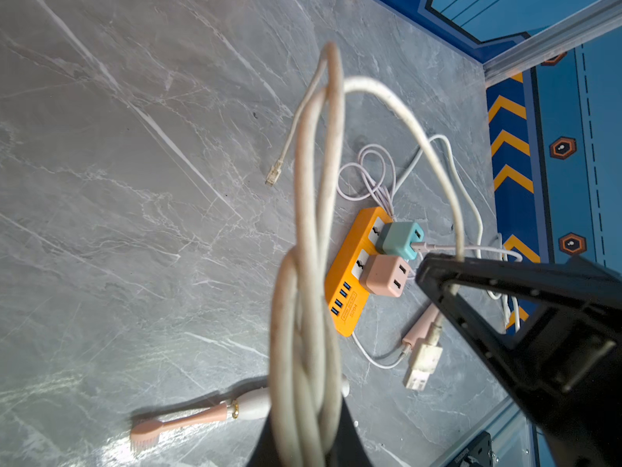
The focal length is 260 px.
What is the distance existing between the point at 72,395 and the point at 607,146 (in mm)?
871

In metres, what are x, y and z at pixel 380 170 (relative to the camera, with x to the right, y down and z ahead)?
(0.106, -0.091, 0.399)

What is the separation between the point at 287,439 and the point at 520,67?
2.745ft

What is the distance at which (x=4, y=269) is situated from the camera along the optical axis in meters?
0.181

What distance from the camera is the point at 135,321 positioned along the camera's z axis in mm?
221

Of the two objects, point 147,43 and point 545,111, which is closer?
point 147,43

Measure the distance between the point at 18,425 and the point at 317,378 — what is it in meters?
0.246

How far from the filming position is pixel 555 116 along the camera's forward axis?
0.572m

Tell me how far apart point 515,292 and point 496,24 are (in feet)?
2.119

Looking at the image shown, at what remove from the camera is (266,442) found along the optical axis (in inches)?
2.49

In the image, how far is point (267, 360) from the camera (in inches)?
11.16

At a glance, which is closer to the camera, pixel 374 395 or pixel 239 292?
pixel 239 292

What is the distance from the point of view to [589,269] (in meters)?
0.143

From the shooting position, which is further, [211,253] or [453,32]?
[453,32]

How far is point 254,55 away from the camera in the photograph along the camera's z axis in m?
0.293

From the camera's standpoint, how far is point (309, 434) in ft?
0.219

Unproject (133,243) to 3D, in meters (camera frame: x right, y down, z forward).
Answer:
(-0.152, 0.008, 0.223)

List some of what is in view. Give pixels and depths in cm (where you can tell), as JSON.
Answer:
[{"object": "plug", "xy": [422, 364], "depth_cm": 15.6}, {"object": "coiled cable", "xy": [308, 210]}]
